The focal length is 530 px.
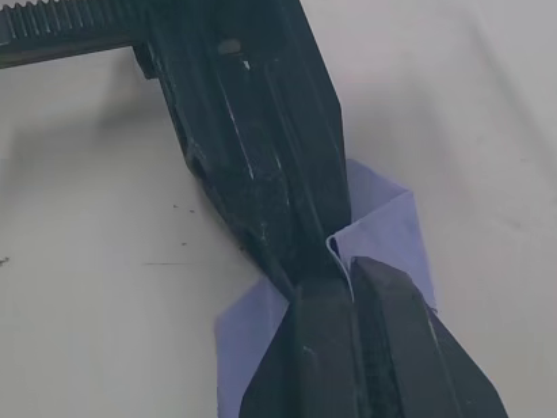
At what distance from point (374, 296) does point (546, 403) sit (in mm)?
55

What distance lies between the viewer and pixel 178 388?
106mm

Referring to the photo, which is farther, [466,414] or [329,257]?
[329,257]

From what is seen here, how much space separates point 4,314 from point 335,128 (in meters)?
0.082

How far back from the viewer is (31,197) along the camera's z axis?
13.7cm

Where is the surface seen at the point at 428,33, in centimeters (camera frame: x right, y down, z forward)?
(5.6, -6.5, 19.5)

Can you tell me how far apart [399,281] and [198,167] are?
5.6cm

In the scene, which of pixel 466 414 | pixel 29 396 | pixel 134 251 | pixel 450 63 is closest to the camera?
pixel 466 414

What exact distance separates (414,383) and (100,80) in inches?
5.60

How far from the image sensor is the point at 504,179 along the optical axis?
0.146m

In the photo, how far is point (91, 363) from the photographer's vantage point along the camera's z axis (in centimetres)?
10.9

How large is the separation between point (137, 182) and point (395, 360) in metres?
0.095

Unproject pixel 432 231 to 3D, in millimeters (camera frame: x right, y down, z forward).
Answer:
(39, 6, 133)

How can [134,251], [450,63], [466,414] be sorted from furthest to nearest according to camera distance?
[450,63] → [134,251] → [466,414]

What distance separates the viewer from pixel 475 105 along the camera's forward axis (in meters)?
0.168

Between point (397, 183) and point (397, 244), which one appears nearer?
point (397, 244)

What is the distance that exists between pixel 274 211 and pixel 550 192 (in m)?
0.084

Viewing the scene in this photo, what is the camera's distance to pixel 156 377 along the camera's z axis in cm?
10.7

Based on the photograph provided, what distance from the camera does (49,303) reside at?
0.118 metres

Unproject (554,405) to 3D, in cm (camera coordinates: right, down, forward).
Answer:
(5.7, 4.0, 10.5)

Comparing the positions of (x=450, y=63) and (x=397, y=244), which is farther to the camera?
(x=450, y=63)

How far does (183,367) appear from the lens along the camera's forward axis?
0.109 metres

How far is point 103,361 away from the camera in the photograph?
0.358ft
